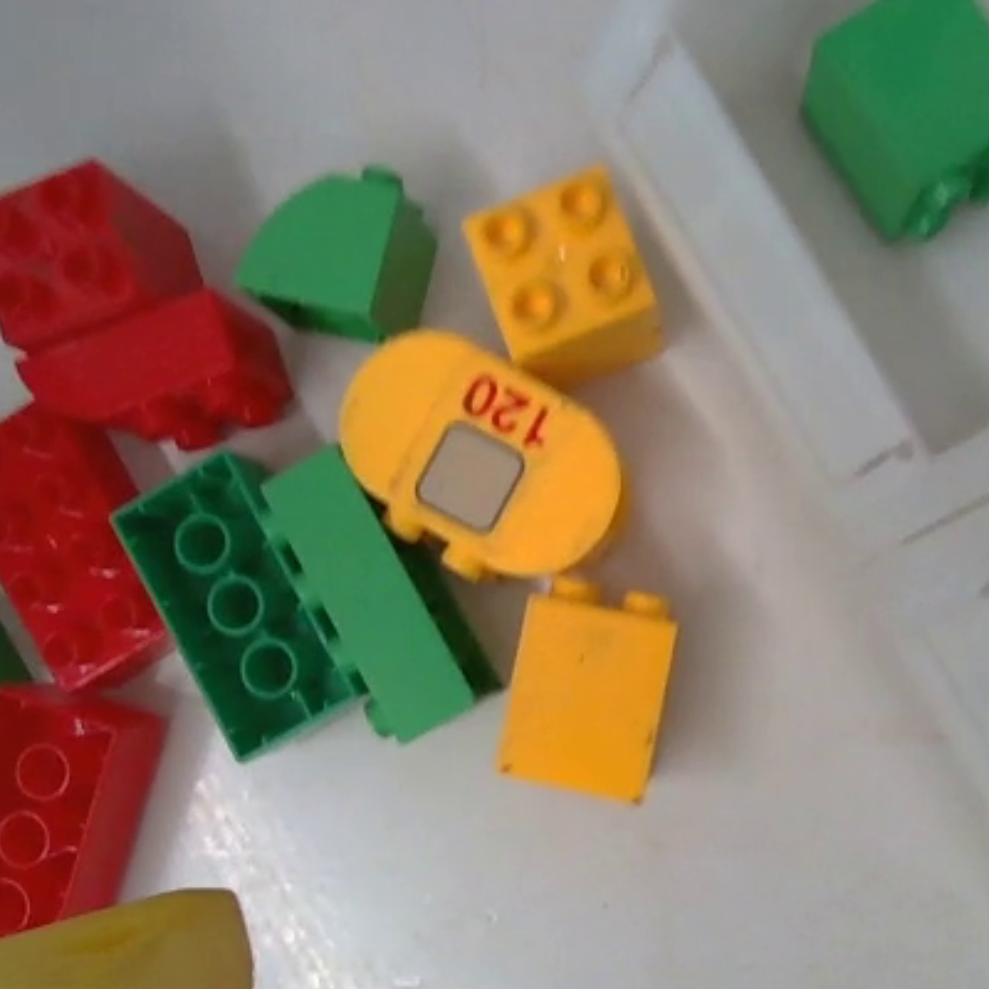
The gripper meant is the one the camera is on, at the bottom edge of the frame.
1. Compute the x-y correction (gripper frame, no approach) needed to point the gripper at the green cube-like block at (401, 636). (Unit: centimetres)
Left by 4.9 centimetres, then down by 2.7 centimetres.
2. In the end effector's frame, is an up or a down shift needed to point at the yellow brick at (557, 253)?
Up.
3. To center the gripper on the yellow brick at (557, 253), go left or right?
Left.
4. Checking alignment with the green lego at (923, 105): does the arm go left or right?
Right.
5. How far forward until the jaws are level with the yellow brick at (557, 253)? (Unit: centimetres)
13.7 centimetres.
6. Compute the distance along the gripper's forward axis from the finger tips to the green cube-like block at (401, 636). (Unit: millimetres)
109 millimetres.
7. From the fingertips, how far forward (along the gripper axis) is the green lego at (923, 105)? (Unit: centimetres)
15.1 centimetres.
